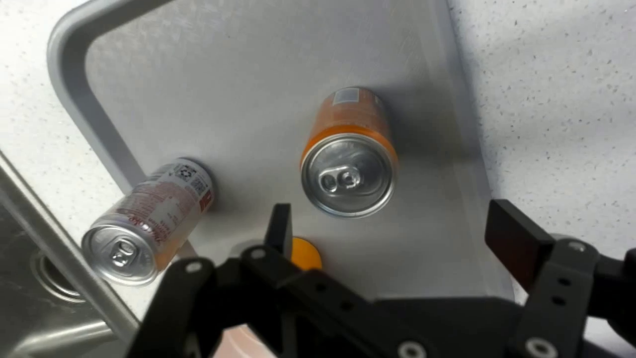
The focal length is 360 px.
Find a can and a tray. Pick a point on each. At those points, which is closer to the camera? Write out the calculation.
Can: at (133, 239), depth ≈ 23.9 cm
Tray: at (197, 78), depth ≈ 29.5 cm
Comparison: 23.9 < 29.5
Closer to the camera: can
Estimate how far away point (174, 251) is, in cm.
26.9
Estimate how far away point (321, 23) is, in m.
0.27
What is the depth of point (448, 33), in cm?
24.7
